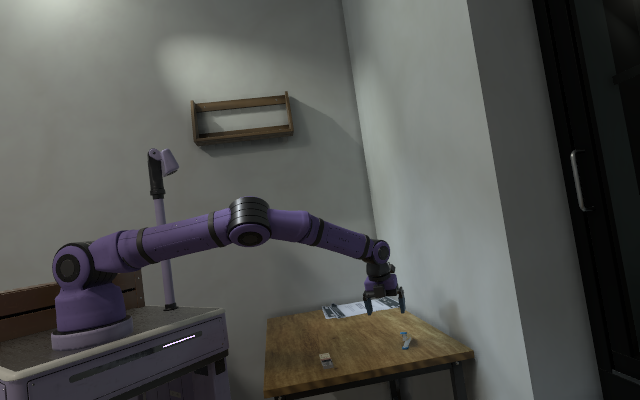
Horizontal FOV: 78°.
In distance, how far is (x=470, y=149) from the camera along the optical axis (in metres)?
1.027

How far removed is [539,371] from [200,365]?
90.0 cm

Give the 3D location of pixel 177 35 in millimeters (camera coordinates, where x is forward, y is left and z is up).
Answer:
(2020, 723, 834)

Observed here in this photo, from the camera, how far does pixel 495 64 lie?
951 millimetres

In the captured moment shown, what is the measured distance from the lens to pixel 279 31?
2085 mm

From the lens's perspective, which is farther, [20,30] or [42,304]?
[20,30]

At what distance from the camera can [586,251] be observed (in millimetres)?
908

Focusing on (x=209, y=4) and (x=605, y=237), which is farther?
(x=209, y=4)

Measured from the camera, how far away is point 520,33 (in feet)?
3.166

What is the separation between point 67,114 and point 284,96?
1053mm

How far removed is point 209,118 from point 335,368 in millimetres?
1376

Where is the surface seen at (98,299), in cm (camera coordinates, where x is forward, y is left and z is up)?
(102.7, 57.1, -25.7)

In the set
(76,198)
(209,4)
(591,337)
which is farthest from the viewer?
(209,4)

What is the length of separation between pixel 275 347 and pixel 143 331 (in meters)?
0.519

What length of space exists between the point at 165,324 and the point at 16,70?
5.293 ft

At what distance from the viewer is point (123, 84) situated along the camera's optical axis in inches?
77.52

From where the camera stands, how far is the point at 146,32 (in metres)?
2.002

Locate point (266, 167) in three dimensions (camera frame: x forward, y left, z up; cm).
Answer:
(202.2, 27.2, 16.5)

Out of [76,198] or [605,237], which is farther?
[76,198]

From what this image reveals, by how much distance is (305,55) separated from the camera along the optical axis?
2092mm

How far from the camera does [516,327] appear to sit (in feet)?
3.045

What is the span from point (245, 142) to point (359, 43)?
2.421ft

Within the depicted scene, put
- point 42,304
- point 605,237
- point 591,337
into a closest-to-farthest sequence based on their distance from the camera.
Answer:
point 605,237 → point 591,337 → point 42,304
